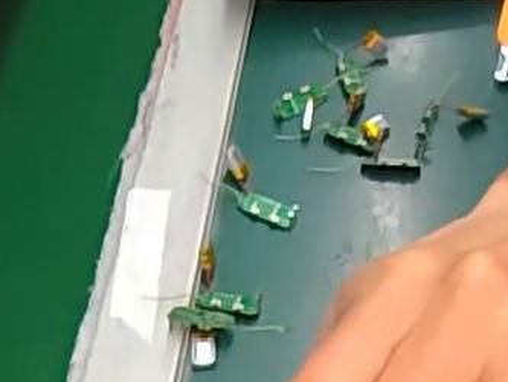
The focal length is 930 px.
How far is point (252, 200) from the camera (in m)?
0.437
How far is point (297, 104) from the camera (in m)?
0.472
